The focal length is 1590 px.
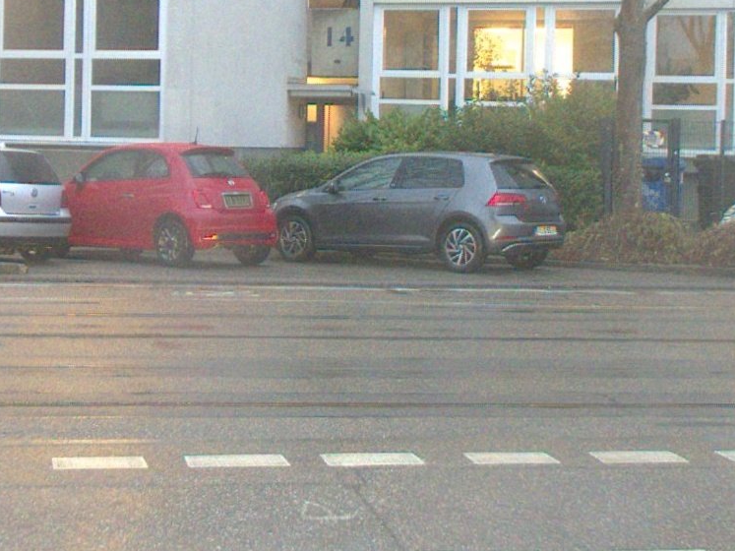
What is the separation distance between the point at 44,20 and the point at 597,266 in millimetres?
16959

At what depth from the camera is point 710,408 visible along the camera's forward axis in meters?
10.1

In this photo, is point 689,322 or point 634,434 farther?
point 689,322

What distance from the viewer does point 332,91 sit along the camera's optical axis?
33.3 metres

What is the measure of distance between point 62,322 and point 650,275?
30.3ft

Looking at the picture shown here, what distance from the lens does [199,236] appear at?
1940 centimetres

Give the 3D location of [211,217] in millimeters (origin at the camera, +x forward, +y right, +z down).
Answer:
(19443, -1919, -667)

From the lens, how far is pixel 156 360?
11.2m

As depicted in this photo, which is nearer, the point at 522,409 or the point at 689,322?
the point at 522,409

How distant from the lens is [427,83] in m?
37.4

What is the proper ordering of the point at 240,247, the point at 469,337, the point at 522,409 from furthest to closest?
the point at 240,247 > the point at 469,337 > the point at 522,409

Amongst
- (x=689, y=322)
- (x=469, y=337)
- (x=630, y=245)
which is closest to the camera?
(x=469, y=337)

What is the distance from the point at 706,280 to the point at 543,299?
11.1 ft

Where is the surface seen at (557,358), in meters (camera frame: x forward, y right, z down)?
(12.10, 1.41, 0.58)

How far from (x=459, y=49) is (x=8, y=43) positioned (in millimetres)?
9432

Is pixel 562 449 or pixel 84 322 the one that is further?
pixel 84 322

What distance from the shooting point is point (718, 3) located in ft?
110

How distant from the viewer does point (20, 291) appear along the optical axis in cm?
1624

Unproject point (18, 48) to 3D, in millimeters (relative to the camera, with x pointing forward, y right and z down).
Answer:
(32806, -7351, -4545)

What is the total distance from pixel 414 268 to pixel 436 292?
3543 mm

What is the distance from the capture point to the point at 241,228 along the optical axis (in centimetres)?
1973

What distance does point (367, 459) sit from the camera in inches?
326

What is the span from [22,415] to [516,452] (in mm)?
2788
